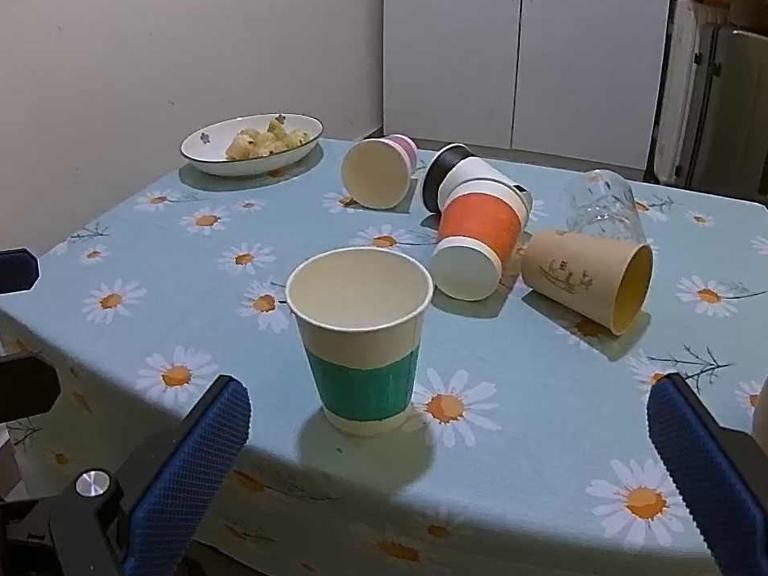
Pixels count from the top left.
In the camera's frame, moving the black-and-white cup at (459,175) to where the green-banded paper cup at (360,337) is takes 5.2 cm to the left, 10.6 cm down and 23.7 cm back.
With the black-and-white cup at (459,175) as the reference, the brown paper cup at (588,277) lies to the right in the picture.
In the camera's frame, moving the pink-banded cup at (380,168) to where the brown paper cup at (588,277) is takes 16.8 cm to the right, 10.2 cm down and 17.0 cm back.
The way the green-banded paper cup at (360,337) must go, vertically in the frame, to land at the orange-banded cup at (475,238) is up.
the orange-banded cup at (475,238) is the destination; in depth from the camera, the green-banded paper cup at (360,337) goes farther
